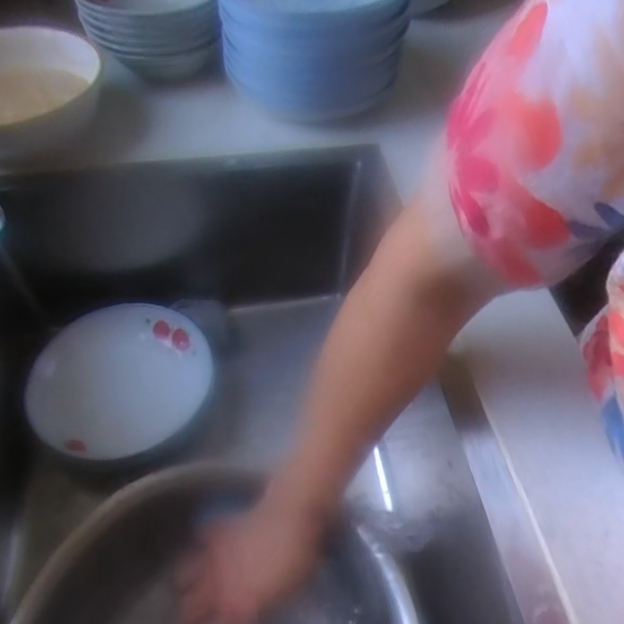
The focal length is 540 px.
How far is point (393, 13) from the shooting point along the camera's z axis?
1.555ft

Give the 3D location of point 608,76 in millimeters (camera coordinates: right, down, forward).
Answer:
(94, -74, 171)

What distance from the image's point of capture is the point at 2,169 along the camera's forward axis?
48.4 centimetres

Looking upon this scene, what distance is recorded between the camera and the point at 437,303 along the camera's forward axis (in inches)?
11.26

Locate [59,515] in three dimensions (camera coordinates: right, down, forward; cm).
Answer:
(-23.3, 18.8, 50.0)

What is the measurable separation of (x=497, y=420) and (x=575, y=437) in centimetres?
4.8

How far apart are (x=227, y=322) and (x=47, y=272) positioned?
194mm

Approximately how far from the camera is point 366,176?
0.536 meters

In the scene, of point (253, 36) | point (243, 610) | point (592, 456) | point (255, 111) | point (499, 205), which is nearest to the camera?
point (499, 205)

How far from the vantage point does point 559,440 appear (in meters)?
0.344

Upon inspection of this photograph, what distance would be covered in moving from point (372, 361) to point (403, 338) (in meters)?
0.022

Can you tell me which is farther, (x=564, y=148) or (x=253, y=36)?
(x=253, y=36)

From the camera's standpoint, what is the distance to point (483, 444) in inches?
13.60

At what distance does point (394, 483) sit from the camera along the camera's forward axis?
469 millimetres

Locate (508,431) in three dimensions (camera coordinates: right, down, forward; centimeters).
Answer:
(12.7, 7.7, 35.0)

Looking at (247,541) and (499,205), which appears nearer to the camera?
(499,205)

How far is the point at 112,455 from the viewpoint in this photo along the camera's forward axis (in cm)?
49.4

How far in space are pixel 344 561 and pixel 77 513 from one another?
10.17 inches

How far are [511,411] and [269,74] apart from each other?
1.229 ft

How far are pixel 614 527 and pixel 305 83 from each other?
1.448 feet

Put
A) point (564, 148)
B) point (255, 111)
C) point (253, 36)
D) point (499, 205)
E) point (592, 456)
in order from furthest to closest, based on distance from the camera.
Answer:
point (255, 111), point (253, 36), point (592, 456), point (499, 205), point (564, 148)

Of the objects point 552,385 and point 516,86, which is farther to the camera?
point 552,385

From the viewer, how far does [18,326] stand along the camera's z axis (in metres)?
0.585
